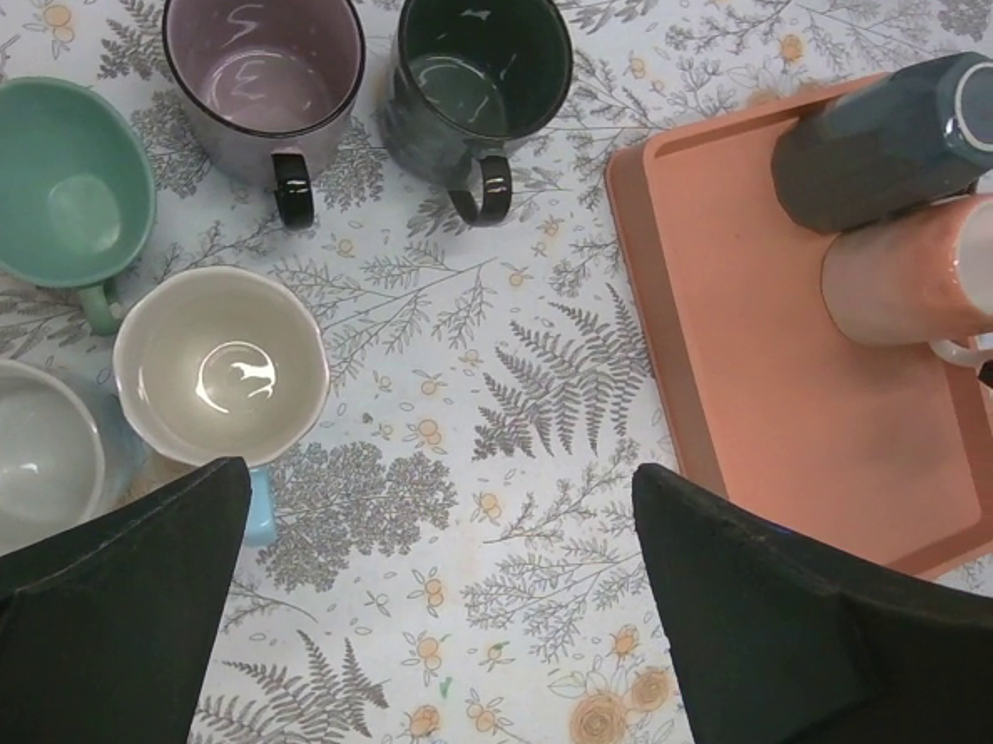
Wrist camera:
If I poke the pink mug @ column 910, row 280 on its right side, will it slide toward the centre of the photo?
yes
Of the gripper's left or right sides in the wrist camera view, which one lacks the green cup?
right
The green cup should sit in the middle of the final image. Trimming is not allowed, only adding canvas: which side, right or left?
left
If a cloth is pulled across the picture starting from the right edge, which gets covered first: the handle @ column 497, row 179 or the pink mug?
the pink mug
